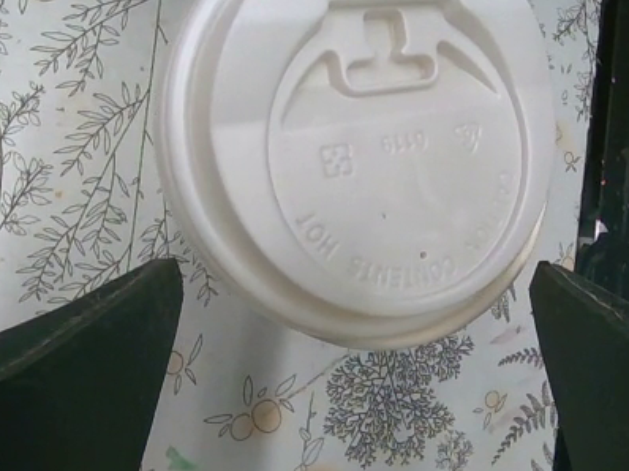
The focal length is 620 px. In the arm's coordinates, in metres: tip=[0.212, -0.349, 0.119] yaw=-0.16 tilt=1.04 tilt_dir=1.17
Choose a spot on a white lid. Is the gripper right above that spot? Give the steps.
White lid: at (354, 141)
Going straight down, the gripper lands at: (356, 276)
Offset right in the image: about -0.013 m
Offset up in the image: about 0.026 m
Image right, in the arm's axes = (cos(yaw), sin(yaw)) = (cos(-0.16), sin(-0.16)) = (0.987, -0.159)
Image up, in the arm's axes = (-sin(yaw), cos(yaw)) = (0.159, 0.987)
Move = offset right * image right + offset up * image up = -0.013 * (0.987, -0.159) + 0.026 * (0.159, 0.987) = (-0.009, 0.028) m
New position = tip + move = (0.212, -0.349) + (-0.009, 0.028) = (0.203, -0.321) m
Length of the move = sqrt((-0.009)^2 + 0.028^2) = 0.029 m
Lined up (within 0.02 m)? 0.029 >= 0.02, so no
